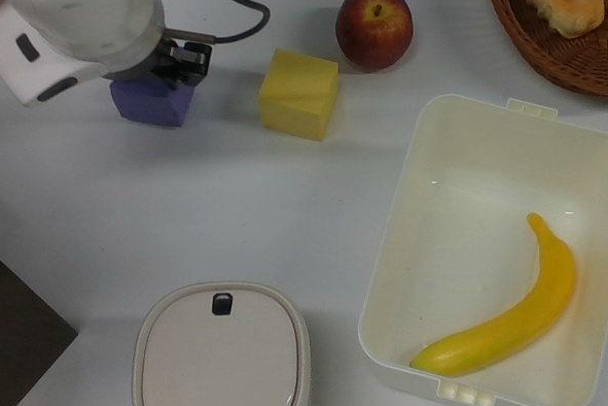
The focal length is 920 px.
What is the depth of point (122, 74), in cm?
72.9
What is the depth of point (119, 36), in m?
0.634
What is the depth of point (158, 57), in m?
0.745
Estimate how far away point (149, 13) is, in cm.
65.4
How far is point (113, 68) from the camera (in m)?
0.685
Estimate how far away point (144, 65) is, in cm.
73.1
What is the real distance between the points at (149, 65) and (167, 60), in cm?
3.1
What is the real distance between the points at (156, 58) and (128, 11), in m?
0.138
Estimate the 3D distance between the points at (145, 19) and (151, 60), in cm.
8.7
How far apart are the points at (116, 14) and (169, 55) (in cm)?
17.6
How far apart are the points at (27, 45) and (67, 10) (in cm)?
12.8
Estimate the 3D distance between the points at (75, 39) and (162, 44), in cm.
14.1
